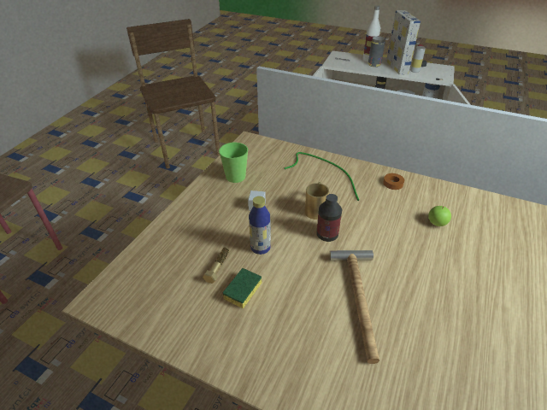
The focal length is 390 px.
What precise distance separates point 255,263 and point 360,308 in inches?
11.35

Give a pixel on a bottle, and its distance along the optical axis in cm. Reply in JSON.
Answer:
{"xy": [260, 226], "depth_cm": 98.3}

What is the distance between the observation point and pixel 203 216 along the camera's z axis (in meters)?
1.163

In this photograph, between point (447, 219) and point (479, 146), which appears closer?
point (447, 219)

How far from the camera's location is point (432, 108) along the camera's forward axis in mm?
1311

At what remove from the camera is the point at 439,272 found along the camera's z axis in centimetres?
100.3

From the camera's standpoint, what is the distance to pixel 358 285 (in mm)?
941

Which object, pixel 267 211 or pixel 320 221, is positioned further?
pixel 320 221

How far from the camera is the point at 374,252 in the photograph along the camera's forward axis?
1.054 m

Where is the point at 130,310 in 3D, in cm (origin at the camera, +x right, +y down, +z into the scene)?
(-33.4, 24.7, 92.1)

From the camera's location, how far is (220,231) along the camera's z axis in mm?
1117

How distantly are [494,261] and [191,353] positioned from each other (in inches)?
31.16

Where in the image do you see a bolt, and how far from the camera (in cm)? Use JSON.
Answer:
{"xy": [215, 266], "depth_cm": 98.7}

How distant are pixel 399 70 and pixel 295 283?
1695 millimetres

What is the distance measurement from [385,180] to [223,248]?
57.2 cm

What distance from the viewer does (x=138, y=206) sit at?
2504 millimetres

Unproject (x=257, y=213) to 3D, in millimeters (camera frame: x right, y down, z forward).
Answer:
(-39, 22, 967)

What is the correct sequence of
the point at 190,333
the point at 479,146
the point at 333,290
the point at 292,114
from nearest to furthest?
the point at 190,333 → the point at 333,290 → the point at 479,146 → the point at 292,114

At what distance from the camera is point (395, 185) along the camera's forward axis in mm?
1243

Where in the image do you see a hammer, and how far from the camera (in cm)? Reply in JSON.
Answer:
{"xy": [360, 297], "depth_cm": 91.5}
